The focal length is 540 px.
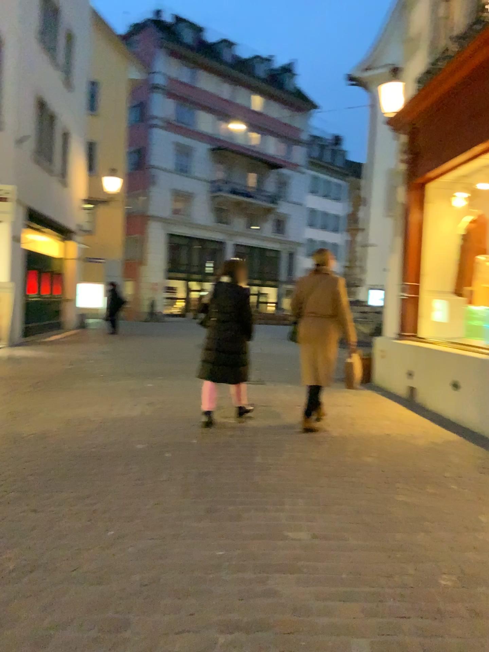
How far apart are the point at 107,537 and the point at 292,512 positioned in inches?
40.0

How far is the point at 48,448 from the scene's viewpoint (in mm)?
4223

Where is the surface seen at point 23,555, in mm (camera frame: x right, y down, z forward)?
(-1028, 1101, 2521)

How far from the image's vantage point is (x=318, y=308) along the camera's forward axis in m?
4.91

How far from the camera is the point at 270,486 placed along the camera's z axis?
11.3 ft

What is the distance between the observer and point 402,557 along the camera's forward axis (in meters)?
2.50

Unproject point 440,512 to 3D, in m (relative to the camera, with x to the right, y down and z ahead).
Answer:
(1.10, 1.08, 3.02)

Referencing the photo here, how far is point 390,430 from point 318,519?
7.09 ft

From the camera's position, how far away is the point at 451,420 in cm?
493

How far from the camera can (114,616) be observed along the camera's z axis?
2064 millimetres

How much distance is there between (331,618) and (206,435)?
2763 mm

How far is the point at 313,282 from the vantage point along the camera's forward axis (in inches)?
196

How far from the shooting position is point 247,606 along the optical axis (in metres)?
2.12

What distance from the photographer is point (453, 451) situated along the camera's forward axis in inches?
167

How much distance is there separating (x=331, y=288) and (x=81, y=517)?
2.93 m

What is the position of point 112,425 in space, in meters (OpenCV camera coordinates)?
(-1.20, 0.98, 4.96)

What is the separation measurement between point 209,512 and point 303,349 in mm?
2197
